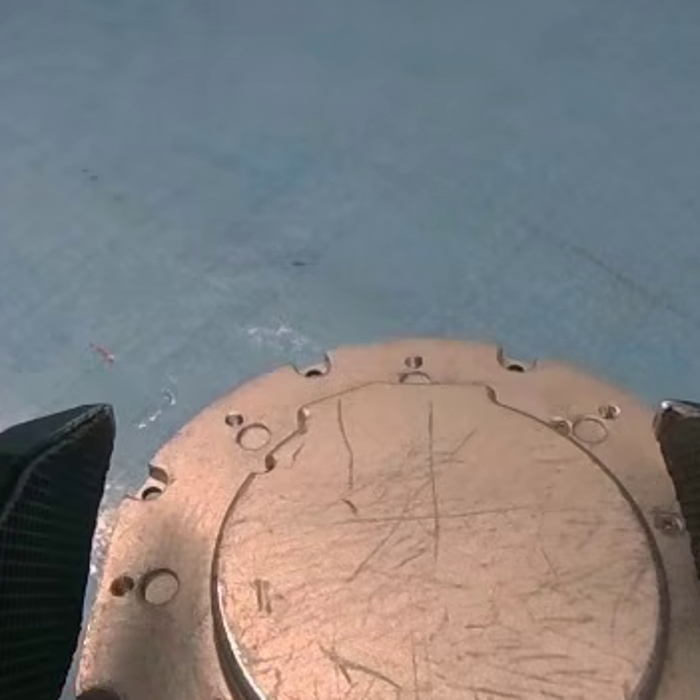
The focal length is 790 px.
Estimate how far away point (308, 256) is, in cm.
22.9
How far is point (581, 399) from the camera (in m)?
0.117
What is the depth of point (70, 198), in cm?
27.7
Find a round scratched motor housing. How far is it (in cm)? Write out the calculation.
Location: (387, 599)
Endpoints: (102, 579), (693, 579)
Span in the image = 693 − 102 = 591 px
True span ≈ 7.4 cm
Distance from the camera = focal length × true span ÷ span in the image = 790 × 7.4 ÷ 591 = 9.9 cm
